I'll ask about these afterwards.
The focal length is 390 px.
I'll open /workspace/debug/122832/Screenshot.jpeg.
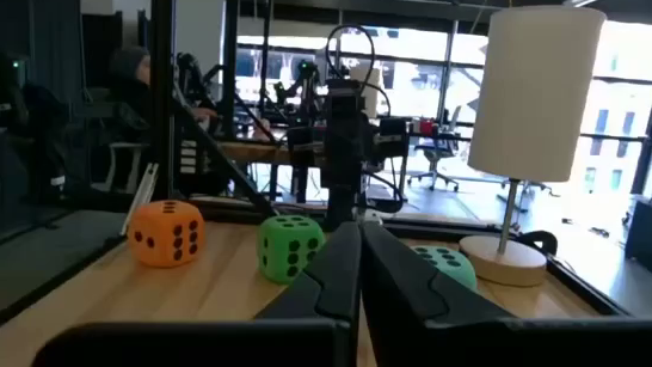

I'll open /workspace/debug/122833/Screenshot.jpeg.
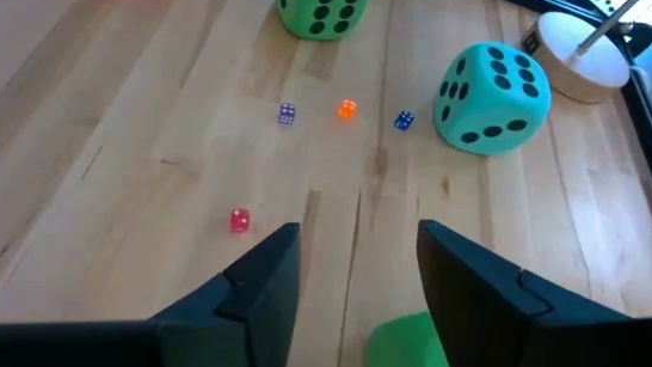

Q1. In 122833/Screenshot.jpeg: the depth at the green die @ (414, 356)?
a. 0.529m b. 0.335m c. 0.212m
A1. c. 0.212m

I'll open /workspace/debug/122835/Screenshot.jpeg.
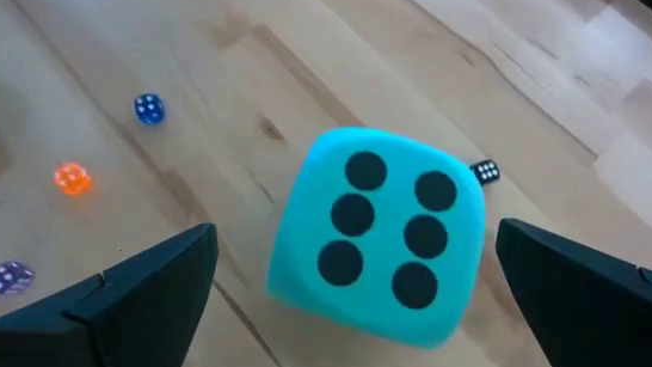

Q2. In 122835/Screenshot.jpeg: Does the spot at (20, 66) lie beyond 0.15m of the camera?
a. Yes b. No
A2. a. Yes

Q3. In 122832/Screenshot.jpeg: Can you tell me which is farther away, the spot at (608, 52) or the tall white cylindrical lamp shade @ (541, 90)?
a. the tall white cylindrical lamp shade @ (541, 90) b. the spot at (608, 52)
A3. b. the spot at (608, 52)

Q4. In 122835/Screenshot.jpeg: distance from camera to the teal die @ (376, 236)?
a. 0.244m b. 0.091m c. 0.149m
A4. c. 0.149m

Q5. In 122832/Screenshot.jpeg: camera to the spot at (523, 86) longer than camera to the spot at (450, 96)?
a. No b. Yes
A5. a. No

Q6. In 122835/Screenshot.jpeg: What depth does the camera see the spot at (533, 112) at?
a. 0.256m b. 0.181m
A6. a. 0.256m

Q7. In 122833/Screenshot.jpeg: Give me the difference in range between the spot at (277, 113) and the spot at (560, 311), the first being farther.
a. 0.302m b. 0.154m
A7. a. 0.302m

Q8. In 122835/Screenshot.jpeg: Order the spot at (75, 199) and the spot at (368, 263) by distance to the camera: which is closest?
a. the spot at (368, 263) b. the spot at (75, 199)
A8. a. the spot at (368, 263)

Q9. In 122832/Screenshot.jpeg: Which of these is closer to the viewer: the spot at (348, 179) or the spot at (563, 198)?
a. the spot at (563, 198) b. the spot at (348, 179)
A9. b. the spot at (348, 179)

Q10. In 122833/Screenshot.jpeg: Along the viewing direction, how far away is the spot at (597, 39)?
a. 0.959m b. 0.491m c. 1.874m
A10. b. 0.491m

